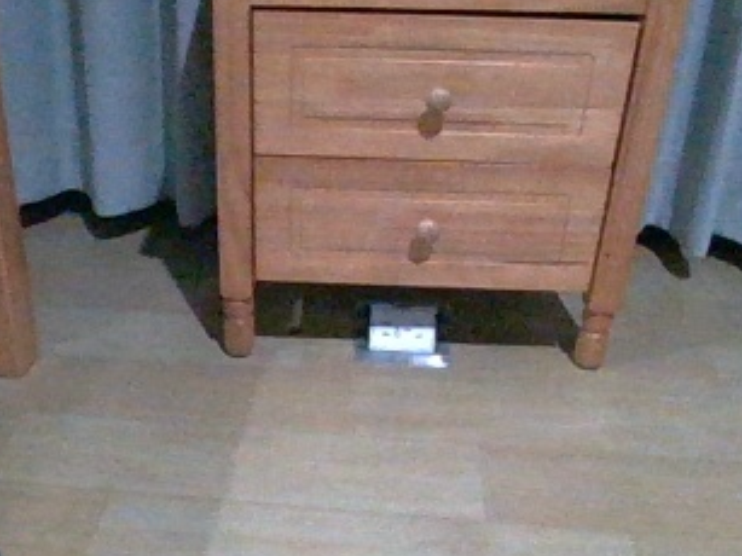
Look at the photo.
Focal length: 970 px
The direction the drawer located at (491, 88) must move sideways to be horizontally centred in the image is left.
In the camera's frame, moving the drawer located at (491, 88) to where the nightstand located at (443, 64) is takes 2.0 inches to the left, 0.8 inches up and 0.4 inches back.
